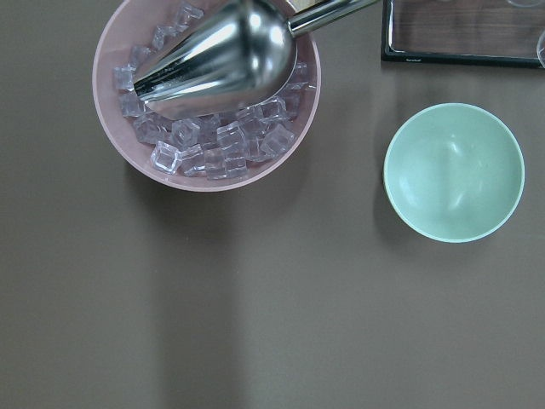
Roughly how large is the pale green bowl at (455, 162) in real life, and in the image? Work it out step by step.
Real size ≈ 13.4 cm
Opposite edges: (392, 141), (517, 204)
Apparent size = √((517 - 392)² + (204 - 141)²) = 140 px
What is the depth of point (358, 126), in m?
0.436
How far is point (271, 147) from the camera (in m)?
0.371
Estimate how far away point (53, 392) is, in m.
0.429
